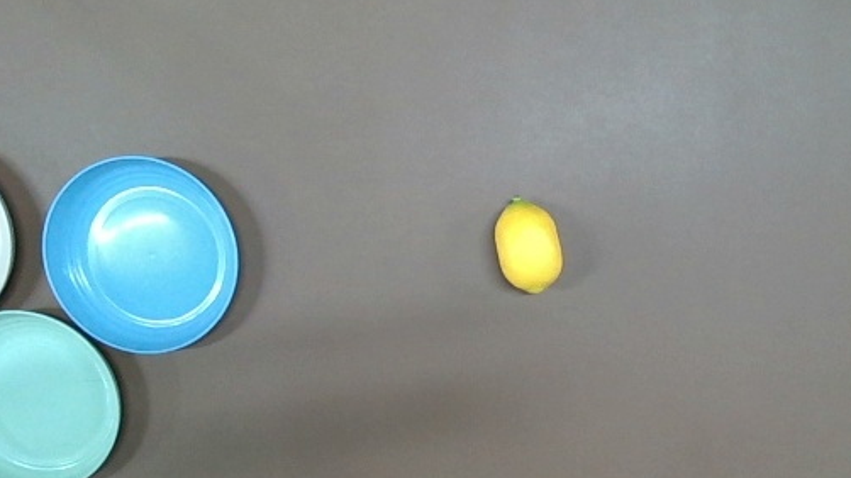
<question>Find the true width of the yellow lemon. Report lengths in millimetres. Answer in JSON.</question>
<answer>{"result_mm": 59}</answer>
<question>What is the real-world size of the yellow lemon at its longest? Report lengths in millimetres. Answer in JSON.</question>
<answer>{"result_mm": 91}</answer>
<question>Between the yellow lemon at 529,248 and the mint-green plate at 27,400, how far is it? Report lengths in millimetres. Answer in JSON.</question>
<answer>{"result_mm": 556}</answer>
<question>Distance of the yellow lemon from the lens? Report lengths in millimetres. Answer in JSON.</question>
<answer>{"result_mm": 597}</answer>
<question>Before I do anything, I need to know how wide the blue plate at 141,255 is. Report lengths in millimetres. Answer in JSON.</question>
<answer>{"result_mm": 193}</answer>
